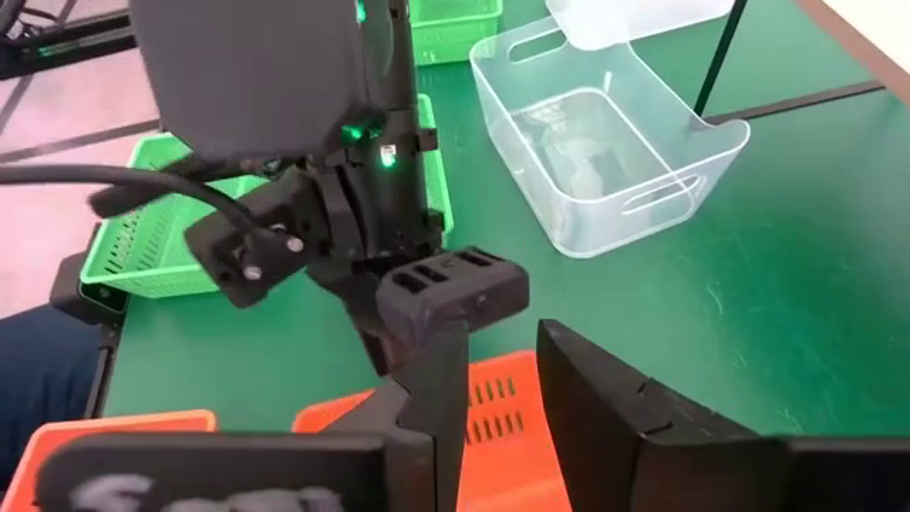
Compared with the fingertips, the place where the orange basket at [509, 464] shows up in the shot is lower.
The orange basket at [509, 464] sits 0.196 meters from the gripper's fingertips.
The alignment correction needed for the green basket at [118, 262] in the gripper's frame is 0.275 meters left and 0.072 meters down.
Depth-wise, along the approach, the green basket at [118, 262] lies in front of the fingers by 0.237 meters.
